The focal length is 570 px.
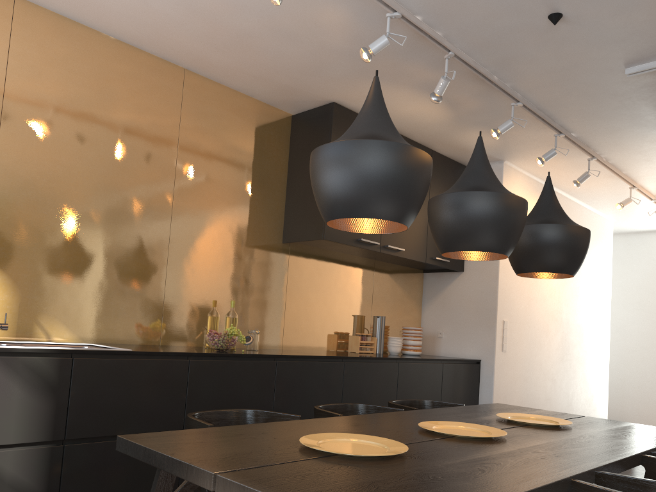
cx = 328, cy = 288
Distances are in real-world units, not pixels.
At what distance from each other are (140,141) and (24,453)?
2039 mm

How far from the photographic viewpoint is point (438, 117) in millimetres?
4455

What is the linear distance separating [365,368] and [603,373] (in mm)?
4523

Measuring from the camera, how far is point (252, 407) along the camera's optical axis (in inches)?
135

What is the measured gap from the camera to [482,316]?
5.39 meters

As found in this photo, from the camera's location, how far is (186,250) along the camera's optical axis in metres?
3.90

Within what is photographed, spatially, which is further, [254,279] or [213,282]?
[254,279]

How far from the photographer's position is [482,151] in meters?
2.39

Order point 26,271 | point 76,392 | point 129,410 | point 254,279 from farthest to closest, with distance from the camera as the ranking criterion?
point 254,279 > point 26,271 > point 129,410 > point 76,392

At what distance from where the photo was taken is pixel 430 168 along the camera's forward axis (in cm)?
182

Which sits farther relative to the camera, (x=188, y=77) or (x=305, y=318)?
(x=305, y=318)

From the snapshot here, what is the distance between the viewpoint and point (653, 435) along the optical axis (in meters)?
2.60

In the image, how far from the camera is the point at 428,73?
3.73 m

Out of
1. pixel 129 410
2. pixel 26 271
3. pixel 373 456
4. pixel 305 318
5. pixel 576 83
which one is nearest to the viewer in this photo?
pixel 373 456

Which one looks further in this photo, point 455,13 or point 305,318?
point 305,318

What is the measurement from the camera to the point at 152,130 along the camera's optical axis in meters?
3.72

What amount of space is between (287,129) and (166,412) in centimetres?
255

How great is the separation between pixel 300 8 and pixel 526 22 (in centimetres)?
123

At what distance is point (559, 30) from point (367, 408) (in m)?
2.33

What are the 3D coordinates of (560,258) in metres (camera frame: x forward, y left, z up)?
(2.72, -1.11, 0.14)

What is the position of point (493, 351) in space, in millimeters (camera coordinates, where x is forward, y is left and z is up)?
(5269, -1540, -584)

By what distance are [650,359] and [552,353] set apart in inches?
108

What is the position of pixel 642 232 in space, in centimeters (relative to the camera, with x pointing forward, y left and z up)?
(815, -453, 81)
